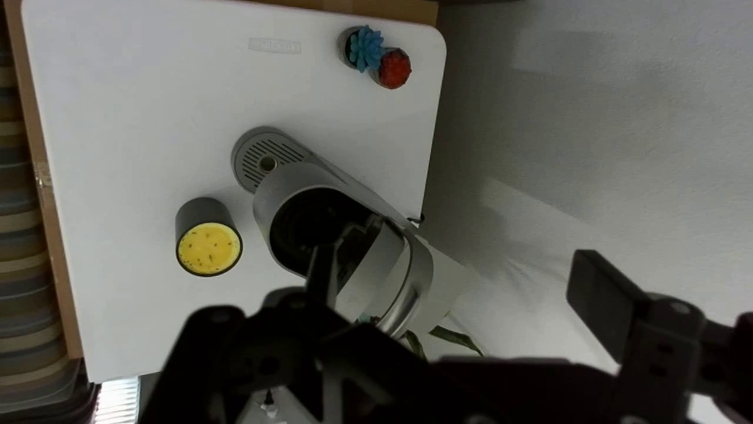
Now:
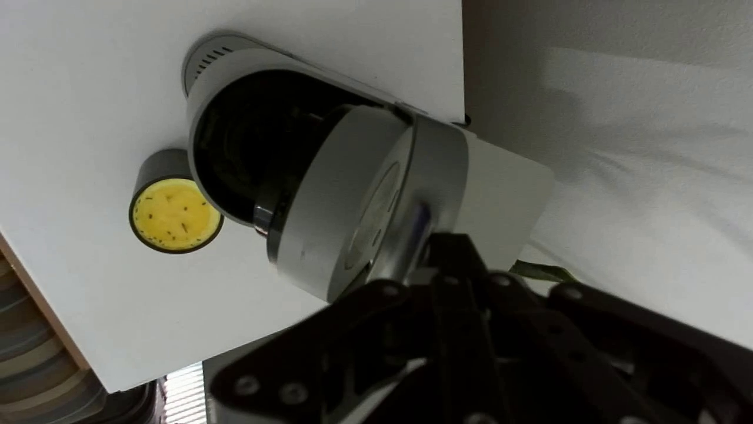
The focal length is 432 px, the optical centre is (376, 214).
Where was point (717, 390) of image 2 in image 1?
on the gripper
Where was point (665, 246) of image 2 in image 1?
[545, 338]
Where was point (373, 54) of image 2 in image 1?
[366, 161]
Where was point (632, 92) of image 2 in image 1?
[536, 224]
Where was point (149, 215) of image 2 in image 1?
[190, 245]
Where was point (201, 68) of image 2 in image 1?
[251, 150]
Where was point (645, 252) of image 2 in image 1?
[533, 341]
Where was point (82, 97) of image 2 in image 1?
[160, 151]
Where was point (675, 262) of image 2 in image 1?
[550, 351]
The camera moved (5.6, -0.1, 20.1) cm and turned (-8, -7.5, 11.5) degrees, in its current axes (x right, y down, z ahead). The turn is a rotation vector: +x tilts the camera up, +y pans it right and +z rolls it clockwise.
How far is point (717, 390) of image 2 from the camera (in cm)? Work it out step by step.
In image 1: it moves with the camera, so can't triangulate
Depth by eye ≈ 9.1 cm
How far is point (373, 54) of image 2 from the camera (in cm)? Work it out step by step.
In image 1: (366, 161)
Lens distortion: small
Without the rotation = (366, 161) rotated by (8, 7.5, -11.5) degrees = (406, 96)
Shift in y = 96 − 54 = 42 px
Pixels from centre = 96 − 214 = -118 px
Depth = (focal length × move down − pixels from centre × move ahead) ÷ shift = (432 × (-0.1) − (-118) × 20.1) ÷ 42 = (-43.2 − (-2371.8)) ÷ 42 = 2328.6 ÷ 42 = 55.4 cm
